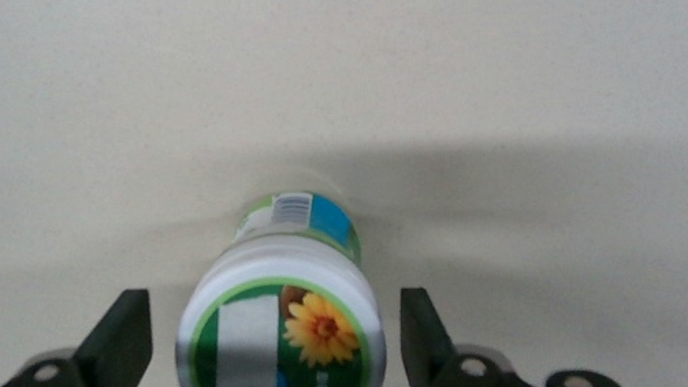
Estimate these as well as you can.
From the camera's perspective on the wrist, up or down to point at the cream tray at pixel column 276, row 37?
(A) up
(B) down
A
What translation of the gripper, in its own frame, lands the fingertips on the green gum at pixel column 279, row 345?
Right 2 millimeters / down 1 millimeter / back 22 millimeters.
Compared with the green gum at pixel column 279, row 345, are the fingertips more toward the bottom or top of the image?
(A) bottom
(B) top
B
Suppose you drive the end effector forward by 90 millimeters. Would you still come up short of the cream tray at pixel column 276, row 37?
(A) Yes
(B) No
B
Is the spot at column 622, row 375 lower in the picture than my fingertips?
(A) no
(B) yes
B
